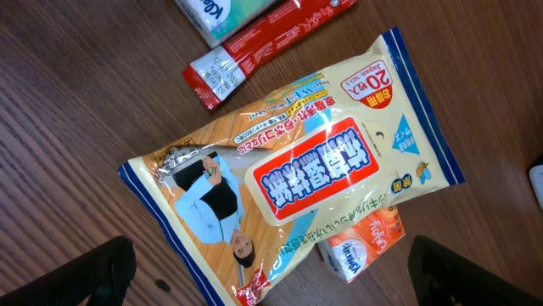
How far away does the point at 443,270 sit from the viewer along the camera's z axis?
3.01 inches

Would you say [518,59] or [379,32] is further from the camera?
[518,59]

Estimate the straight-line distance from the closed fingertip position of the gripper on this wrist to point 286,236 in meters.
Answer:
0.106

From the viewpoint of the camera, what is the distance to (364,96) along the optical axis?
7.80 inches

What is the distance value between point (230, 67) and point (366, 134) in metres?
0.106

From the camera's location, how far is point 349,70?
20.6 cm

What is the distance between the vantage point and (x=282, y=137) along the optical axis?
196 millimetres

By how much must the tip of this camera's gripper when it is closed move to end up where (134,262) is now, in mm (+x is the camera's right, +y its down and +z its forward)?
(-48, 5, 2)

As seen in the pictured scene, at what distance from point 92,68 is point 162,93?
0.043 metres

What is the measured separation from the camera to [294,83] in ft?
0.688

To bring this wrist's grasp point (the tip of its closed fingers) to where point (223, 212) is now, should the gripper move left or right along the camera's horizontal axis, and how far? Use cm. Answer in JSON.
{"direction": "left", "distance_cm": 3.2}

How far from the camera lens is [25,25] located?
160 millimetres

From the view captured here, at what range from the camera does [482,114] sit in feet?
0.974

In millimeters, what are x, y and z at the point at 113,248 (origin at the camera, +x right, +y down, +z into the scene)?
(-49, 29, 84)

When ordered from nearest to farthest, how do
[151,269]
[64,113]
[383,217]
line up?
1. [64,113]
2. [151,269]
3. [383,217]

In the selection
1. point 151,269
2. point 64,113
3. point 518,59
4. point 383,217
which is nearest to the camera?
point 64,113

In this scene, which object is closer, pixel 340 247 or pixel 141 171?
pixel 141 171

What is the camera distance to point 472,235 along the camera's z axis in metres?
0.314

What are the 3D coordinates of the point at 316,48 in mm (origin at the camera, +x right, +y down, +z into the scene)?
(36, -85, 223)

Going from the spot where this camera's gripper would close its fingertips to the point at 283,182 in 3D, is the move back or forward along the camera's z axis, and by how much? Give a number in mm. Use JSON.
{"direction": "forward", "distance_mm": 103}

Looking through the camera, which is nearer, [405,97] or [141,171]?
[141,171]

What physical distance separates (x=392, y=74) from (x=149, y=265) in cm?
22.9

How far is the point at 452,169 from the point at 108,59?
0.263 meters

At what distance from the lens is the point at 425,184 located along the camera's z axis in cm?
20.8

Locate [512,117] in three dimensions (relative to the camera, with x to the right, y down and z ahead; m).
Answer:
(0.277, -0.042, 0.314)

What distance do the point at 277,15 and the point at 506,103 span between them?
0.945 feet

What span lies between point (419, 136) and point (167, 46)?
0.194 metres
